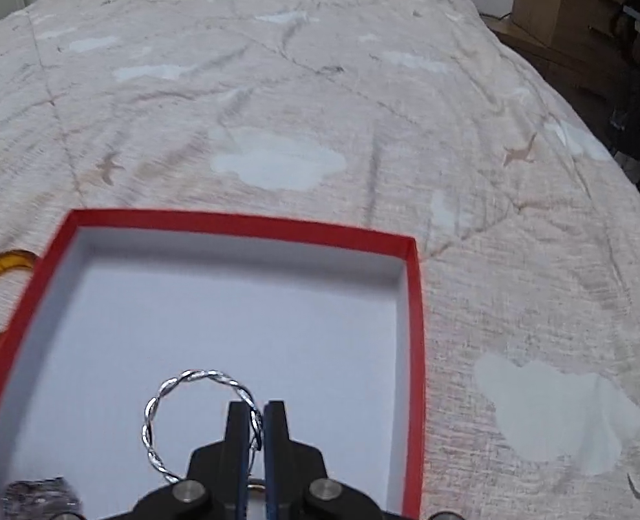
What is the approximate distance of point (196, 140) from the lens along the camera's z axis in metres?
0.313

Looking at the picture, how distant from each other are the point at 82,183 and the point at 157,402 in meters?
0.201

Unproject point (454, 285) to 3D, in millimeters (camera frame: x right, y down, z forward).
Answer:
(83, 14, 235)

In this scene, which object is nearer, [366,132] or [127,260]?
[127,260]

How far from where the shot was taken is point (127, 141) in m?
0.316

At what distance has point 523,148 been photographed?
34.4 cm

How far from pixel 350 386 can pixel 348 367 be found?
0.010 meters

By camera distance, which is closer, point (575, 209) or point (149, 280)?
point (149, 280)

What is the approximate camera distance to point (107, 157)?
299 millimetres

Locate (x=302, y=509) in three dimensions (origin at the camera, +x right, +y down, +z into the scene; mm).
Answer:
(-2, 52, 71)

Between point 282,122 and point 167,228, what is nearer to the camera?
point 167,228

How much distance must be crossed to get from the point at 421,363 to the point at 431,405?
0.039m

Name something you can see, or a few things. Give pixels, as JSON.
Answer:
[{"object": "twisted silver bracelet", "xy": [159, 423]}]

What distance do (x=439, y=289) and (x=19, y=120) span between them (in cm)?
49.0

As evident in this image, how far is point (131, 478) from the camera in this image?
149 mm

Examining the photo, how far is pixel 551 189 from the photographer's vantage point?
301 millimetres

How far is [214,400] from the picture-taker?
0.590 feet

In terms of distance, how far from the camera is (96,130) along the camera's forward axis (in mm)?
331
